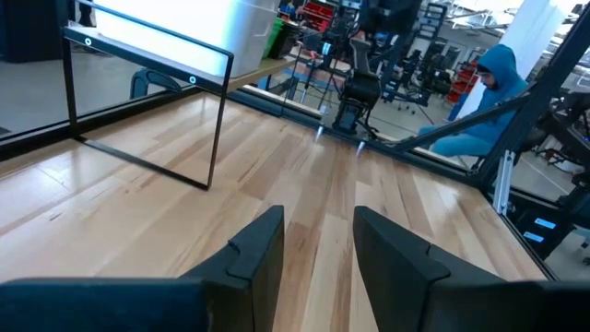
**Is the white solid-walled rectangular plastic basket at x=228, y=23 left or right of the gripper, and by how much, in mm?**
83 mm left.

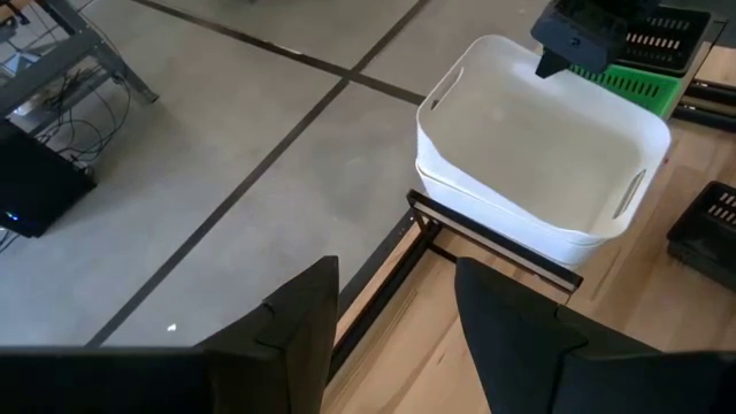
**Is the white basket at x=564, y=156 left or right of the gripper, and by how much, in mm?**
190 mm right.

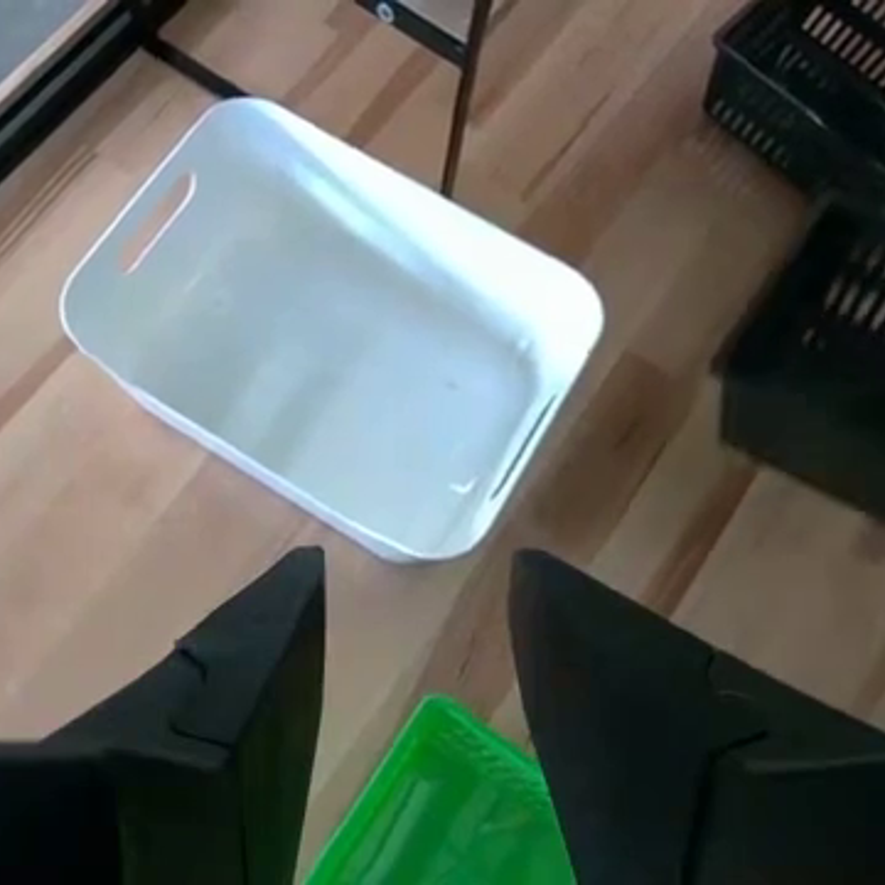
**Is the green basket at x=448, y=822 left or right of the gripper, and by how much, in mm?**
28 mm right.

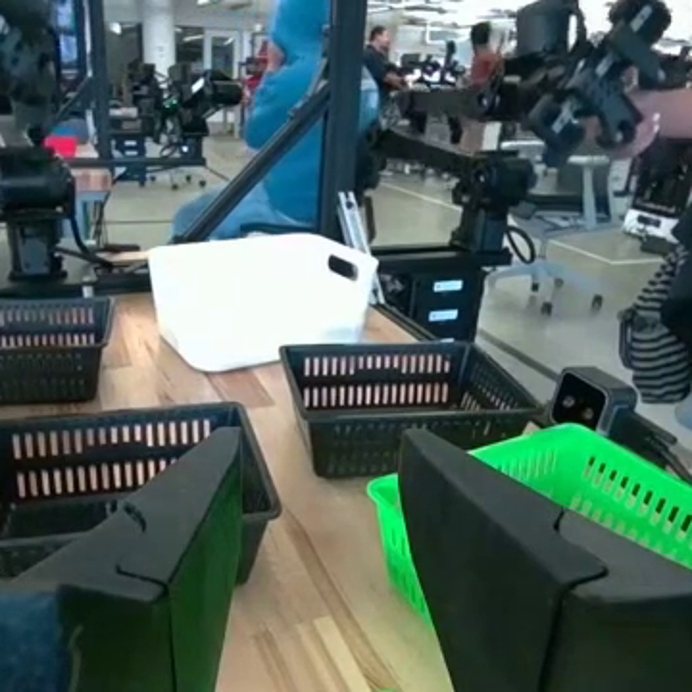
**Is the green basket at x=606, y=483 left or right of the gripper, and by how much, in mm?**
176 mm right.

